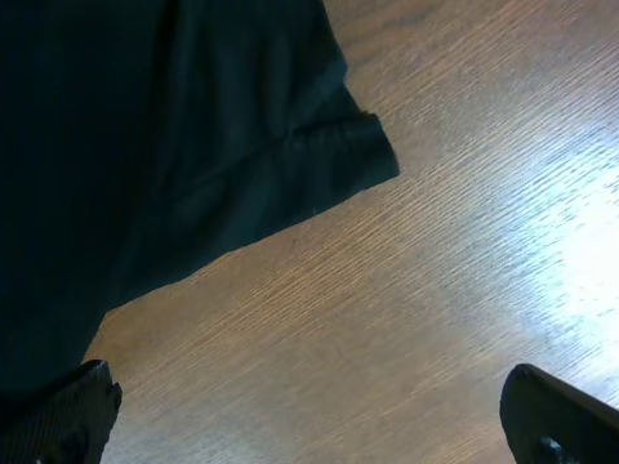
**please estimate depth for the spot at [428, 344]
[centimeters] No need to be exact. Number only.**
26

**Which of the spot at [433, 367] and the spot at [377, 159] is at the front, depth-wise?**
spot at [377, 159]

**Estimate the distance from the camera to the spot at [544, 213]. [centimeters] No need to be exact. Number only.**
23

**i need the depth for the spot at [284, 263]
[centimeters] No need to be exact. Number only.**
25

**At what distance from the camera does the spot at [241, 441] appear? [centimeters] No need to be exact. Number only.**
28

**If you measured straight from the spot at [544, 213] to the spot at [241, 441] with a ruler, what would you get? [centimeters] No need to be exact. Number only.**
24

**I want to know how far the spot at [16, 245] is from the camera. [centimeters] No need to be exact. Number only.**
25

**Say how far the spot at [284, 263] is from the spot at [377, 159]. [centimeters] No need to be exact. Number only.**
8

